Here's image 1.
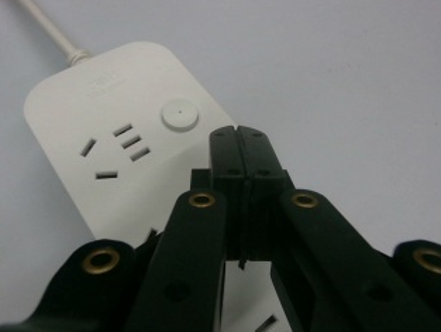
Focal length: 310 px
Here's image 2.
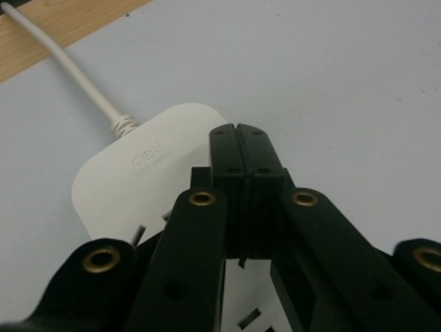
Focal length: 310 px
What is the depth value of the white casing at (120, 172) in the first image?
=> 111mm
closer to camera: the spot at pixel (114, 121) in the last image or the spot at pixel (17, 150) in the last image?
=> the spot at pixel (114, 121) in the last image
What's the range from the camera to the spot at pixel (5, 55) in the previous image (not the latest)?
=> 166mm
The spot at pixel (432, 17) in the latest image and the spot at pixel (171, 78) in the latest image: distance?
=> 164mm
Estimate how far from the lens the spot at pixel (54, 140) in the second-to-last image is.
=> 113mm
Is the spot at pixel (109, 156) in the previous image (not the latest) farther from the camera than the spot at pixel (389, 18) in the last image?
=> no
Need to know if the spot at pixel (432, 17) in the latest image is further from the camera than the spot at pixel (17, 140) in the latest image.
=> yes
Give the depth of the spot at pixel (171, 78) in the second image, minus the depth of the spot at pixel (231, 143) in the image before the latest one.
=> 79mm
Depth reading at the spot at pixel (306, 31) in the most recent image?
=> 189mm
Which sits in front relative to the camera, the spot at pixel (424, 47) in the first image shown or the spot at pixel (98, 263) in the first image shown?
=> the spot at pixel (98, 263) in the first image shown
